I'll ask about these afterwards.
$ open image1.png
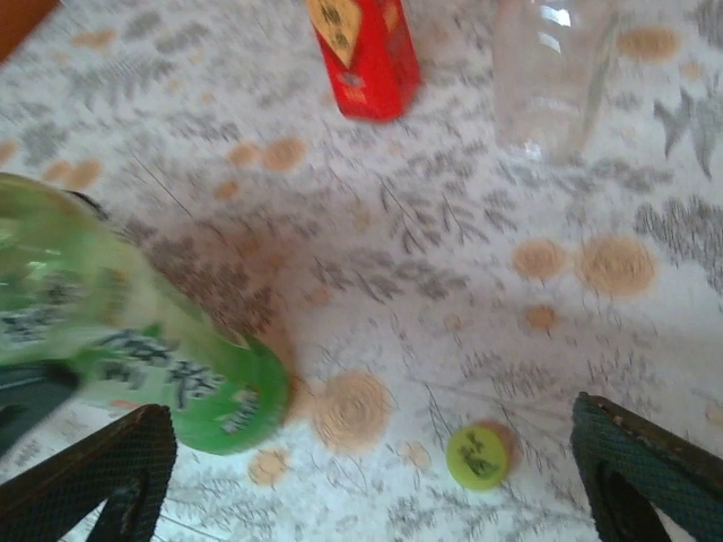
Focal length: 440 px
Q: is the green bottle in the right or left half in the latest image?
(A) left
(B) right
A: (A)
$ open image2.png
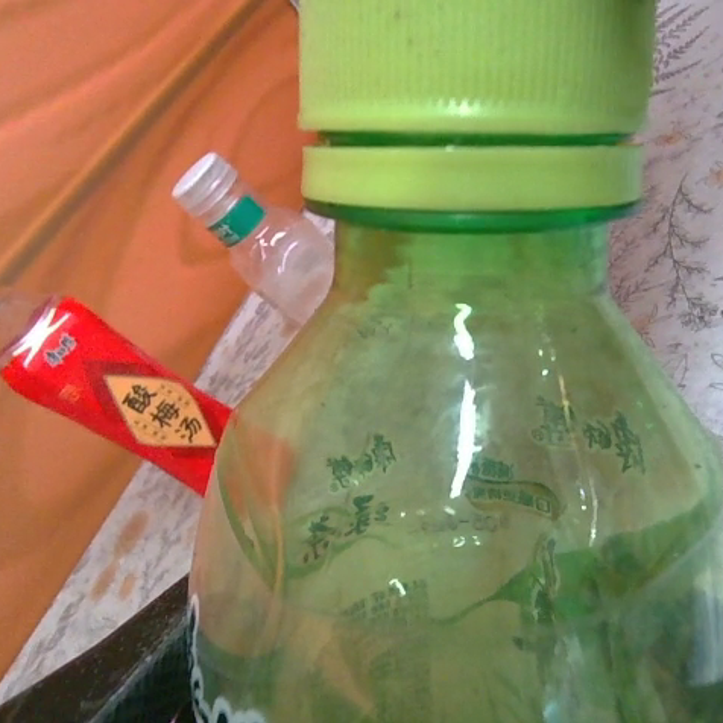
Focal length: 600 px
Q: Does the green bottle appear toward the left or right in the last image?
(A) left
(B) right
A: (B)
